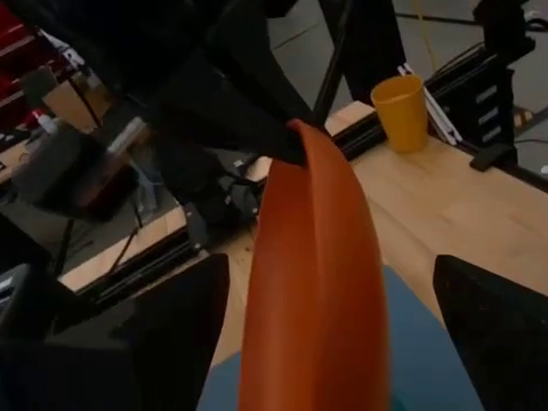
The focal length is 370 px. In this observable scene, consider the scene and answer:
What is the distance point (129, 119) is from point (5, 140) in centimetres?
321.8

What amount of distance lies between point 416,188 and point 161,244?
0.45 metres

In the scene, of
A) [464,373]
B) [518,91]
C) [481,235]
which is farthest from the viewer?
[518,91]

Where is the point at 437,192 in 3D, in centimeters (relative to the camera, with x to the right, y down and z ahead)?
(22.8, -1.8, 49.6)

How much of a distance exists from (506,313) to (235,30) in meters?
0.15

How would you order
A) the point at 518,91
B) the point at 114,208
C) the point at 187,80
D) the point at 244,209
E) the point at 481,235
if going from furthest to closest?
1. the point at 518,91
2. the point at 244,209
3. the point at 481,235
4. the point at 114,208
5. the point at 187,80

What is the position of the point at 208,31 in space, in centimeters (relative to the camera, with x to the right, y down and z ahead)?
(-2.8, -7.6, 16.5)

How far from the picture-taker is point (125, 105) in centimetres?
16.6

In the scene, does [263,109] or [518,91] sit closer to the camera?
[263,109]

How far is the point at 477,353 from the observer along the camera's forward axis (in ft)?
0.27

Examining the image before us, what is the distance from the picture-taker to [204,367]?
88 millimetres

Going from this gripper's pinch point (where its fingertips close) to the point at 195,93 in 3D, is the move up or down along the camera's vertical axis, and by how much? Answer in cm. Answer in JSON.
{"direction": "up", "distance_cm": 6.8}

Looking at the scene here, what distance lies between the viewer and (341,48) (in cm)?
57.2

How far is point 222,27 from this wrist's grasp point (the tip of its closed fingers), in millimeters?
117

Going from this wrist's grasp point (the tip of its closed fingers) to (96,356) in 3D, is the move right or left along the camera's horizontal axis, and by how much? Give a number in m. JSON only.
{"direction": "left", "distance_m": 0.044}

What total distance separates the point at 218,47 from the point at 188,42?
1.9 cm

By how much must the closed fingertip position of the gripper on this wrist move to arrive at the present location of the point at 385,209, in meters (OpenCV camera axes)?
(0.140, -0.014, 0.410)

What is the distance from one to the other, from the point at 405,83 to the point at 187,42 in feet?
1.55

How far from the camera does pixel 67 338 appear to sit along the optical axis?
0.06m

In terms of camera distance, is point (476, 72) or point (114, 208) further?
point (476, 72)

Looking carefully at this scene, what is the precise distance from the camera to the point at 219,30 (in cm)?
16.1

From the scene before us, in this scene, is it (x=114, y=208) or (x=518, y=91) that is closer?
(x=114, y=208)

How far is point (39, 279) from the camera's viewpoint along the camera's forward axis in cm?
49.2

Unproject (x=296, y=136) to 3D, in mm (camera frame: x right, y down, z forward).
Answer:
(10, -31, 167)

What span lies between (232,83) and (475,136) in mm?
654

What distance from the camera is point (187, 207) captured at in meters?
0.65

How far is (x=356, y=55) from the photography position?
0.61 metres
